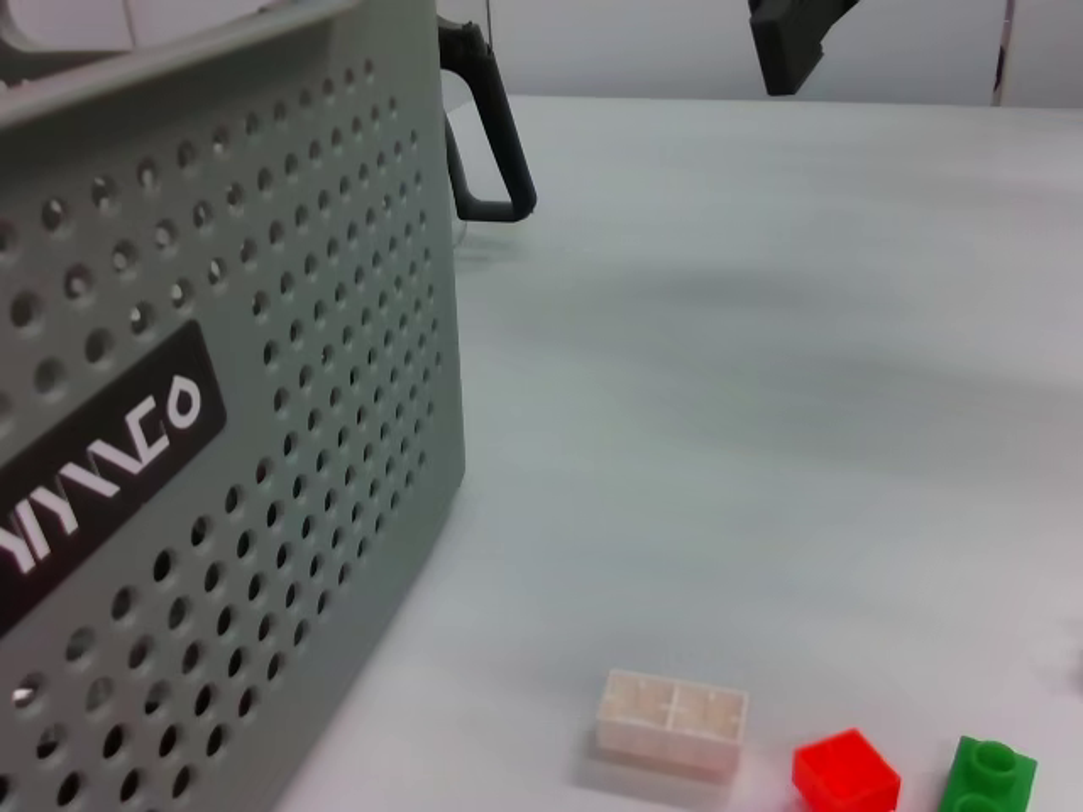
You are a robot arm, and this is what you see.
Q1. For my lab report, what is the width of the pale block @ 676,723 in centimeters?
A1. 1.9 centimeters

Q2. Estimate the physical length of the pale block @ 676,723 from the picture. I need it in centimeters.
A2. 3.2 centimeters

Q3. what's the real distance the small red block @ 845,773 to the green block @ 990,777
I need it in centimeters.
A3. 2.9 centimeters

